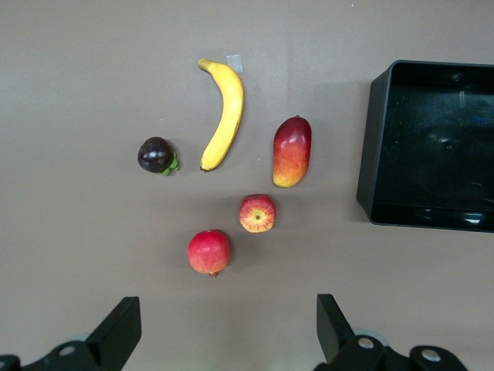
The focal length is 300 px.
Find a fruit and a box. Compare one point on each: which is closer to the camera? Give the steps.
Fruit: pixel (294, 134), depth: about 48.4 cm
Box: pixel (428, 162), depth: about 53.6 cm
Depths: 48.4 < 53.6
Closer: fruit
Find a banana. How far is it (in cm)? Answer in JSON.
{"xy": [227, 80], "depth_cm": 49.4}
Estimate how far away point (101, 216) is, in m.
0.590
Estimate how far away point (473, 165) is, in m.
0.533
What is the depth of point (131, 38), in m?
0.515
